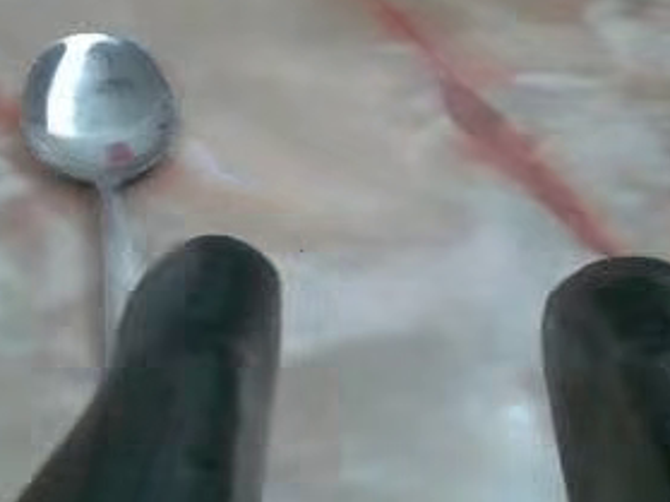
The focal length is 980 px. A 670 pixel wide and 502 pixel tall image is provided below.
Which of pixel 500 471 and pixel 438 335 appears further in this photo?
pixel 438 335

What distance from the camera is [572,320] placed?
9.8 centimetres

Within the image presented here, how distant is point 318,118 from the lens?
295 mm

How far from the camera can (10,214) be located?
24.6cm

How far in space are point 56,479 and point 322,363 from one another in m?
0.140

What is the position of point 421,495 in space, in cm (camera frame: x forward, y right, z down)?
(18.1, 1.6, 4.5)

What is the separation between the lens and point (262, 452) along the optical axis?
0.265 feet

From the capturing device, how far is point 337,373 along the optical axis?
0.206 m

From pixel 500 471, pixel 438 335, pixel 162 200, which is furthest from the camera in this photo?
pixel 162 200

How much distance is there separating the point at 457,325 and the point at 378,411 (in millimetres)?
33

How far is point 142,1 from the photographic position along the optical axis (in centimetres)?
36.0

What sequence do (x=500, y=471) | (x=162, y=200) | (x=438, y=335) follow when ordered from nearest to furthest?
1. (x=500, y=471)
2. (x=438, y=335)
3. (x=162, y=200)

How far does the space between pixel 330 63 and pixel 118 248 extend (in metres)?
0.122

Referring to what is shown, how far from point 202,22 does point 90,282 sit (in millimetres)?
150

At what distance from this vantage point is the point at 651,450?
7.5 cm

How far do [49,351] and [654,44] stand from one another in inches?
9.78

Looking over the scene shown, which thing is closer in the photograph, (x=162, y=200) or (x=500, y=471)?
(x=500, y=471)

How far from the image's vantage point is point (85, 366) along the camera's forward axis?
8.04 inches

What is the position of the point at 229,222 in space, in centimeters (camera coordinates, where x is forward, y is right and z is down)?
(24.9, -2.7, -0.8)

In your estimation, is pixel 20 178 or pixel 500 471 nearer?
pixel 500 471

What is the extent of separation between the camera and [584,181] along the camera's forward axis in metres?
0.273

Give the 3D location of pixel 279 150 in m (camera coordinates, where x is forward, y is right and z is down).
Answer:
(0.279, -0.016, -0.029)
